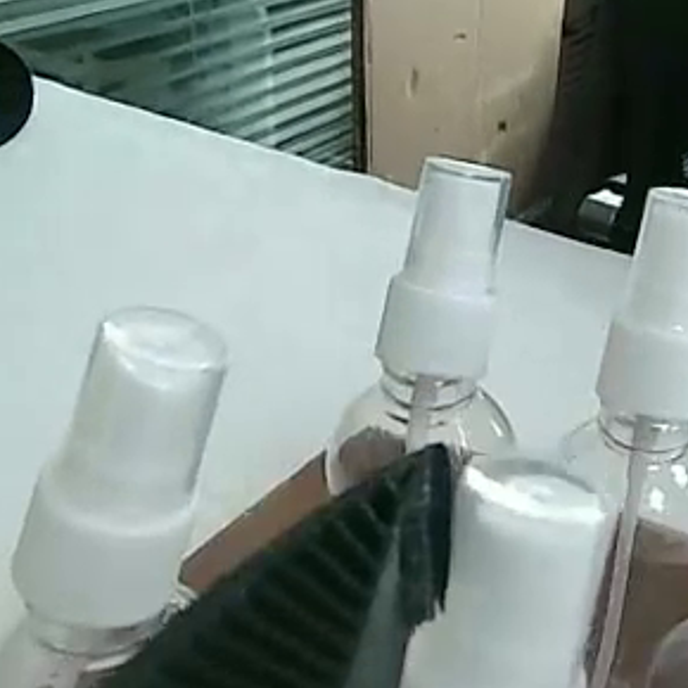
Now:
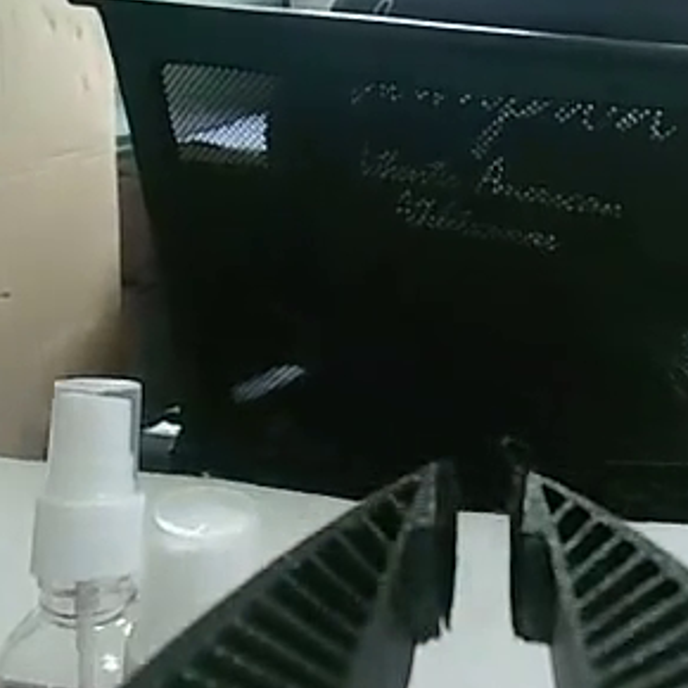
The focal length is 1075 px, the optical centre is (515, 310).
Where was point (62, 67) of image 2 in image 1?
out of view
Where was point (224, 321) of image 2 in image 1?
out of view
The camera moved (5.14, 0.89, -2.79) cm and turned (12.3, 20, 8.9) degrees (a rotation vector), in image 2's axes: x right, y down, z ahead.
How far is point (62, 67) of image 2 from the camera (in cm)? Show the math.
In image 1: out of view, so can't triangulate
Estimated depth ≈ 124.4 cm
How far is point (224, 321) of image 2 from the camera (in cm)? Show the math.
In image 1: out of view, so can't triangulate
Estimated depth ≈ 66.2 cm
